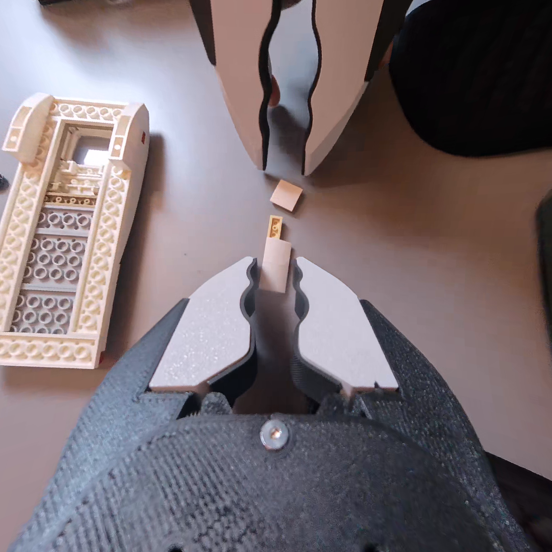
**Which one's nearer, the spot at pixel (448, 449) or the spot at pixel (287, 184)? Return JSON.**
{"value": "spot at pixel (448, 449)"}

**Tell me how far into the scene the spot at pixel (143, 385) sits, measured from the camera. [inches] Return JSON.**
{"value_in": 2.5}

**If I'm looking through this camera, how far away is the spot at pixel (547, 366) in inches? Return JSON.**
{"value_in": 5.6}

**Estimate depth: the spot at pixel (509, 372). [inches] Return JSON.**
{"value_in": 5.6}

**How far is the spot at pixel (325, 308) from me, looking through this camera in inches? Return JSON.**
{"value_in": 3.6}

